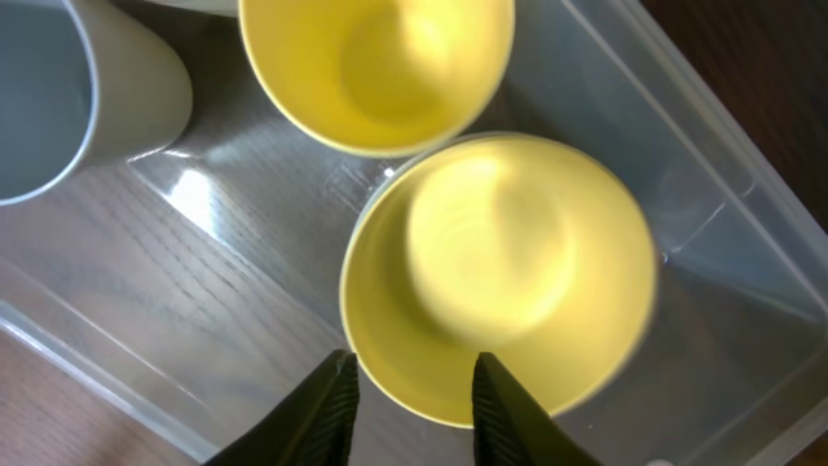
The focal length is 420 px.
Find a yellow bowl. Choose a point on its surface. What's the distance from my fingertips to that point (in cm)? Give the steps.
Where the fingertips would meet: pixel (409, 385), depth ~ 9.5 cm
Yellow bowl: pixel (381, 70), depth ~ 19.5 cm
Forward = object depth - fingertip depth = 19.5 - 9.5 = 10.0 cm
Right of the fingertips ~ -1.3 cm
Down from the fingertips ~ -11.0 cm
Distance = sqrt(forward**2 + right**2 + down**2) = sqrt(10.0**2 + (-1.3)**2 + (-11.0)**2) = 14.9 cm
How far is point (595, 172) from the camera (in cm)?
15.4
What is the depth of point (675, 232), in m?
0.226
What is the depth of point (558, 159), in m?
0.161
